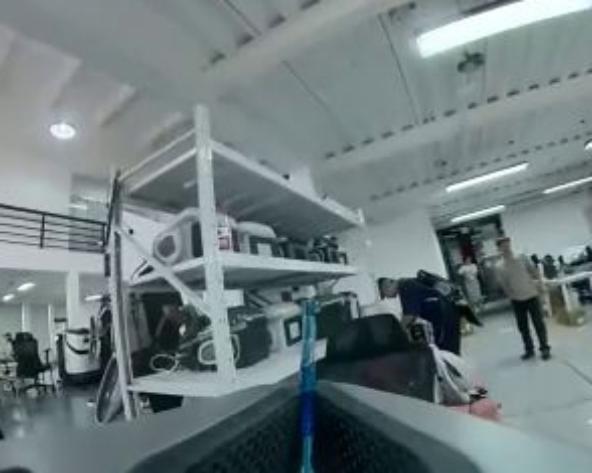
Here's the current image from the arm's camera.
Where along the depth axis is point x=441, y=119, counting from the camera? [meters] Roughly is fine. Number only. 3.06
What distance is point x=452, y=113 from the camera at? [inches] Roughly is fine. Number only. 118
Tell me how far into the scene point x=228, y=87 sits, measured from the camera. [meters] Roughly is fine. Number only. 2.02
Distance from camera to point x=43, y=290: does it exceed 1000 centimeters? No
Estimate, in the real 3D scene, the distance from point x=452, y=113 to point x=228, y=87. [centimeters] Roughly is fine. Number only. 244
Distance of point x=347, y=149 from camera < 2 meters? No
